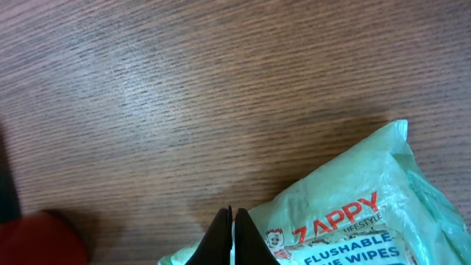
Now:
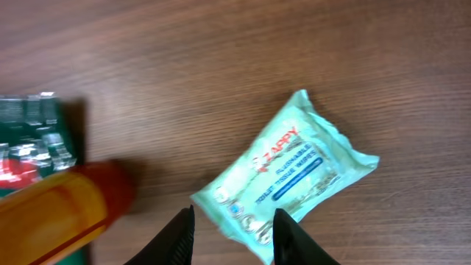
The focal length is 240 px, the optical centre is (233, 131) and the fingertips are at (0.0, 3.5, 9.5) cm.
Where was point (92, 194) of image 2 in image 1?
out of view
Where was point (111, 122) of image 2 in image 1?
[42, 156]
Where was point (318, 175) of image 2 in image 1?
out of view
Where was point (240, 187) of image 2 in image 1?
out of view
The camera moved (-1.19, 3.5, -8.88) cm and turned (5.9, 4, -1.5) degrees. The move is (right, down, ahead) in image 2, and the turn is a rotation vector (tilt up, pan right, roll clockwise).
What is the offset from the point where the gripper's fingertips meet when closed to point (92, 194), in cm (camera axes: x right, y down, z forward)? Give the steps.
In image 1: out of view, so can't triangulate
Depth ≈ 17.7 cm
Right of the camera = (x − centre x) × depth / focal length = (92 − 233) × 17.7 / 240 = -10.4 cm
Down from the camera = (y − centre y) × depth / focal length = (194 − 131) × 17.7 / 240 = 4.6 cm
Offset = (right, down, depth) − fingertips = (-10.4, 4.6, 17.7) − (0.0, 3.5, 9.5) = (-10.4, 1.1, 8.2) cm
Would closing now pinch that exact spot? no
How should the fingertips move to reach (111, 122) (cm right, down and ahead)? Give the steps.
In image 1: (42, 156)
Lens distortion: small
Without the rotation = (42, 156) rotated by (-5.9, -4, 1.5) degrees = (9, 178)
Parallax in x = 9 − 111 = -102 px
Pixels from centre = 9 − 233 = -224 px
Depth = (focal length × move right − pixels from centre × move ahead) / parallax = (240 × (-1.19) − (-224) × (-8.88)) / (-102) = (-285.6 − 1989.12) / (-102) = -2274.72 / (-102) = 22.3 cm
Right of the camera = (x − centre x) × depth / focal length = (111 − 233) × 22.3 / 240 = -11.3 cm
Down from the camera = (y − centre y) × depth / focal length = (122 − 131) × 22.3 / 240 = -0.8 cm
Offset = (right, down, depth) − fingertips = (-11.3, -0.8, 22.3) − (0.0, 3.5, 9.5) = (-11.3, -4.3, 12.8) cm
Would closing now pinch that exact spot? no
